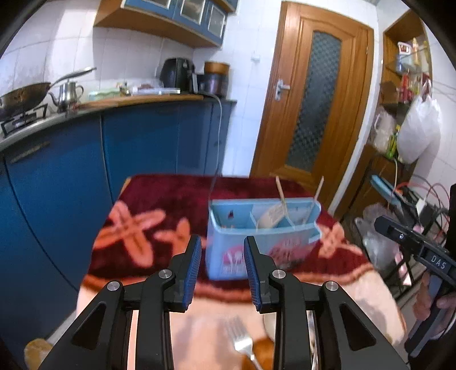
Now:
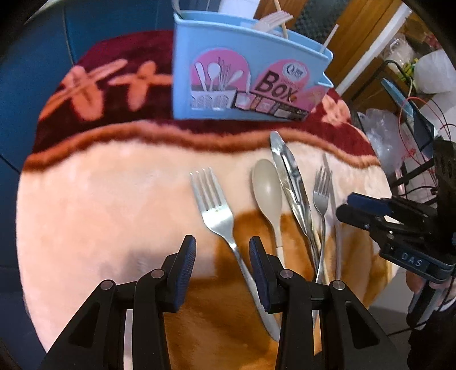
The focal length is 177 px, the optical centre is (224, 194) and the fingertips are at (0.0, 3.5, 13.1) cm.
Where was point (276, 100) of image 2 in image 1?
[279, 262]
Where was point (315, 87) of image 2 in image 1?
[306, 244]
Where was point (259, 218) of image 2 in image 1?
[269, 341]
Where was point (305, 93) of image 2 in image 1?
[300, 250]
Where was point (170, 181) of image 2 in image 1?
[210, 324]
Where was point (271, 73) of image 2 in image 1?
[275, 248]
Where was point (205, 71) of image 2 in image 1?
[233, 255]
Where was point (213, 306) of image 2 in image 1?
out of view
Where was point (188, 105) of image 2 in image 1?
[220, 272]
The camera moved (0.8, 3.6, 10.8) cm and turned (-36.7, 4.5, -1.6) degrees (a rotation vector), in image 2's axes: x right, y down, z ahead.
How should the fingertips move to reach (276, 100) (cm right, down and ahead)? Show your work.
In image 1: (279, 262)
Lens distortion: too large to triangulate
Depth by eye ≈ 16.7 cm
Right of the camera ≈ 5.7 cm
Down from the camera ≈ -10.4 cm
From the fingertips = (right, down, depth) − fingertips = (5.7, -10.4, 16.7) − (0.0, 3.5, 13.1) = (5.7, -13.9, 3.6) cm
Would closing now pinch that exact spot? no
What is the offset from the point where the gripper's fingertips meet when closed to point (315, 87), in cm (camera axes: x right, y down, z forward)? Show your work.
In image 1: (306, 244)
Lens distortion: too large to triangulate
Depth by eye ≈ 15.6 cm
Right of the camera ≈ 10.5 cm
Down from the camera ≈ -12.4 cm
From the fingertips = (right, down, depth) − fingertips = (10.5, -12.4, 15.6) − (0.0, 3.5, 13.1) = (10.5, -15.9, 2.5) cm
Would closing now pinch that exact spot? no
